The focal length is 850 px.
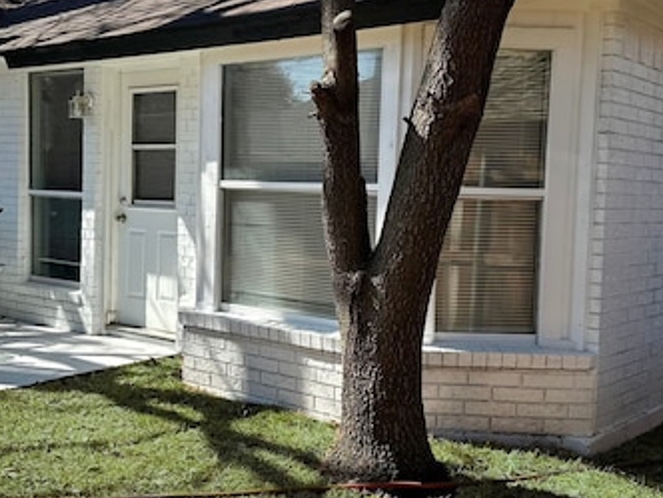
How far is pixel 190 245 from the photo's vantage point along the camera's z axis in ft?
22.3

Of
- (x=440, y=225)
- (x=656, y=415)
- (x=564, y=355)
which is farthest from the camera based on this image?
(x=656, y=415)

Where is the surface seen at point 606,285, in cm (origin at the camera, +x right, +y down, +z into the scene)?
(153, 20, 489)

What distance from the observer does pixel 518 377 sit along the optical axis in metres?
4.84

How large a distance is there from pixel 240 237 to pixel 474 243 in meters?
1.60

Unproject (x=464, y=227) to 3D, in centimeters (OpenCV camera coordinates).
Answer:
(76, -13, 498)

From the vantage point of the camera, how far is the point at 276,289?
18.2 ft

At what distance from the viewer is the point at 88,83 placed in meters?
7.13

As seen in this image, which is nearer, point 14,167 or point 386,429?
point 386,429

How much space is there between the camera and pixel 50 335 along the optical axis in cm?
732

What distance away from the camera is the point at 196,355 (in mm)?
5806

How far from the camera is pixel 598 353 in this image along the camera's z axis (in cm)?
485

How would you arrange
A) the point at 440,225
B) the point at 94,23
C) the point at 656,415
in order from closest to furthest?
the point at 440,225, the point at 656,415, the point at 94,23

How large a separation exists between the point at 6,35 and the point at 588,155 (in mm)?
5206

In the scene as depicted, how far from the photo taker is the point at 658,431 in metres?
5.64

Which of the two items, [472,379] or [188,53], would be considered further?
[188,53]

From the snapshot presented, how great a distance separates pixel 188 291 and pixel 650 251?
3436mm

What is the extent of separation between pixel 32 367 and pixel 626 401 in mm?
4061

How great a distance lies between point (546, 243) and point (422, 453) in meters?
1.53

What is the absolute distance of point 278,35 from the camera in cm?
501

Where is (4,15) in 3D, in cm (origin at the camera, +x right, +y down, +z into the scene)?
(-339, -243, 849)

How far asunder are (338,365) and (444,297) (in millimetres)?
737
